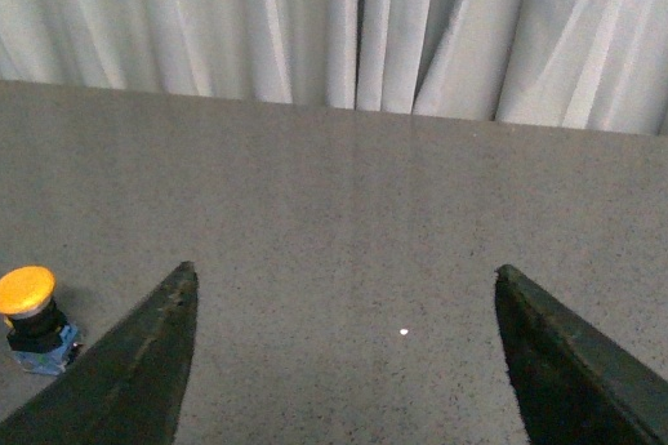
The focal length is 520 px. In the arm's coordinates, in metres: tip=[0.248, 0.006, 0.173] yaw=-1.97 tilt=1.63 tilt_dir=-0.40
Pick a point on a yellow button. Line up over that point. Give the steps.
Yellow button: at (25, 289)
Where the gripper would land: below the picture
Offset right in the picture ≈ -0.186 m
Offset up in the picture ≈ 0.167 m
Picture right, in the arm's axes = (cos(yaw), sin(yaw)) = (cos(-1.97), sin(-1.97)) = (-0.389, -0.921)
Picture up, in the arm's axes = (-sin(yaw), cos(yaw)) = (0.921, -0.389)
Move = offset right · picture right + offset up · picture up = -0.186 · (-0.389, -0.921) + 0.167 · (0.921, -0.389) = (0.226, 0.106) m
New position = tip + move = (0.248, 0.006) + (0.226, 0.106) = (0.474, 0.112) m
Distance to move = √(0.226² + 0.106²) = 0.250 m
Lined up to begin with (within 0.02 m)? 0.250 ≥ 0.02, so no
